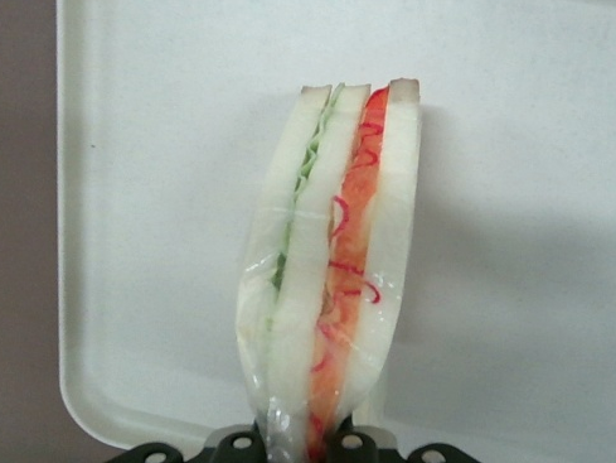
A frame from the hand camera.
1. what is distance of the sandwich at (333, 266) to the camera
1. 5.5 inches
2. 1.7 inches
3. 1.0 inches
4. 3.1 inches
1
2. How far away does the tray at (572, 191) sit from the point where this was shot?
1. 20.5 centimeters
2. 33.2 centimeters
1
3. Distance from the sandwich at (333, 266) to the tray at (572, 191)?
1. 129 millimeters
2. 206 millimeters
1
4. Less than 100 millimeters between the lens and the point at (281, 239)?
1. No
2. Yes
1
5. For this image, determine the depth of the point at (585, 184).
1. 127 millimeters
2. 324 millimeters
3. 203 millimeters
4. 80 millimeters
3
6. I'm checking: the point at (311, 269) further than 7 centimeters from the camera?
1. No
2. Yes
2
